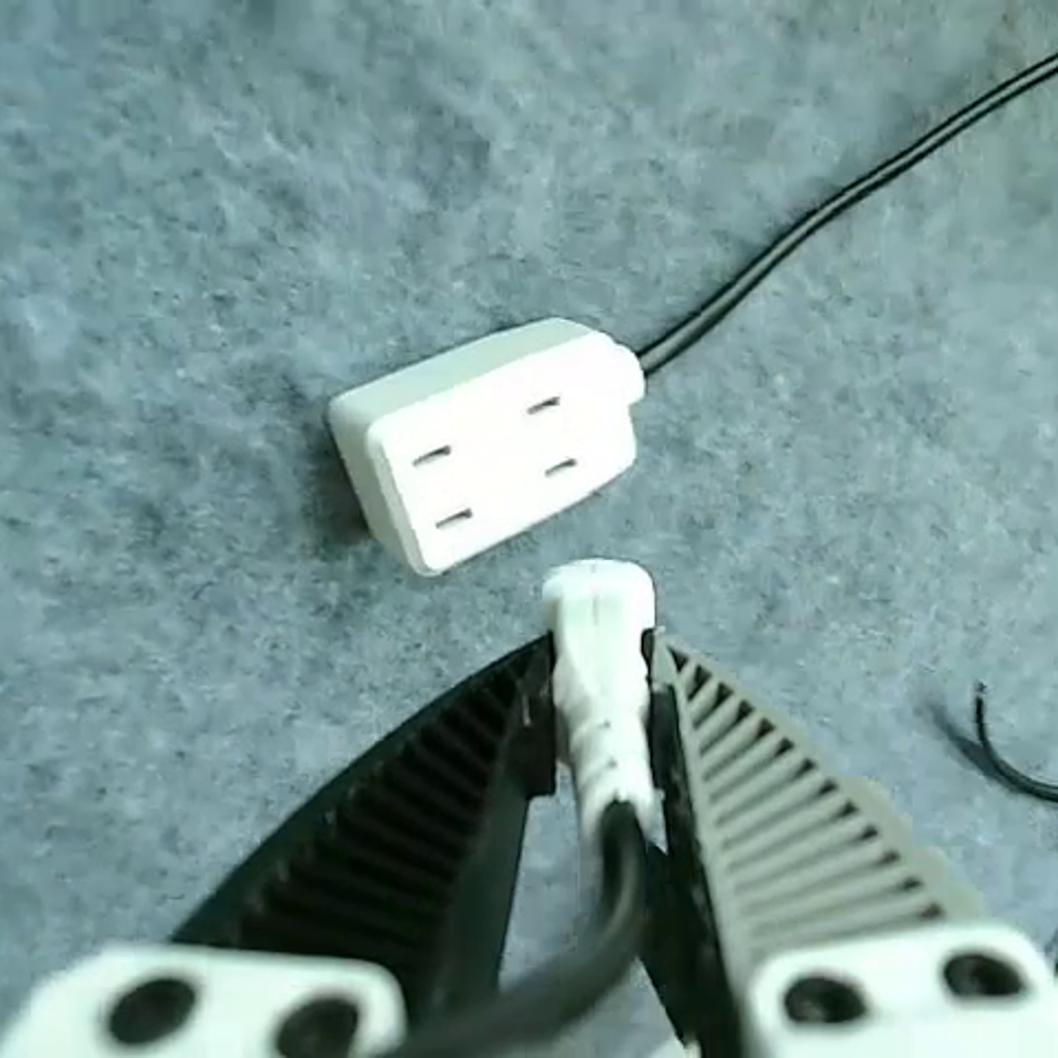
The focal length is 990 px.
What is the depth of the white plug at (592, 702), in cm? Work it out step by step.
True span ≈ 1.2 cm
Edges: (557, 705), (649, 699)
Span in pixels = √((649 - 557)² + (705 - 699)²) = 92 px
Distance = focal length · true span / span in pixels = 990 · 1.2 / 92 = 12.9 cm
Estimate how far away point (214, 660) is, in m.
0.19
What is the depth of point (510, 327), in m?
0.20
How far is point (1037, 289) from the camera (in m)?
0.31
